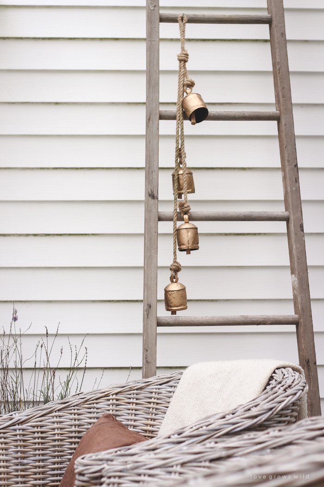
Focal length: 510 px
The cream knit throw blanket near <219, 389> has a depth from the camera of 50 in.
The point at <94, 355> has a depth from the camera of 77 in.
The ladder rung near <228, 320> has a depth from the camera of 63 in.
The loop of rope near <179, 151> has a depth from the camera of 68 in.
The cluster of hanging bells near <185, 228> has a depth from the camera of 61 in.
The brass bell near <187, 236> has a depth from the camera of 61 in.
